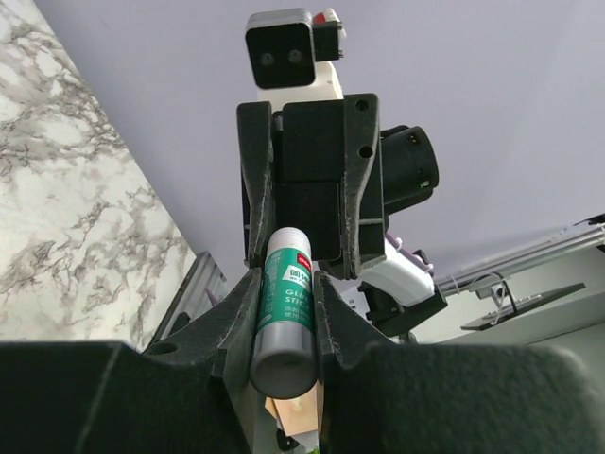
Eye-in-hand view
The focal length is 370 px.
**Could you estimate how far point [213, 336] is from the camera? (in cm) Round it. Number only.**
8

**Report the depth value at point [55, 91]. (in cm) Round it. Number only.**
59

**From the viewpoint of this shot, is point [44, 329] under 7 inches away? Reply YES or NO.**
NO

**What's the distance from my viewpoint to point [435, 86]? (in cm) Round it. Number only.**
69

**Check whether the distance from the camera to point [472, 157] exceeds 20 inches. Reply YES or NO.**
YES

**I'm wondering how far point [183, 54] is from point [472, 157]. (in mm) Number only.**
598

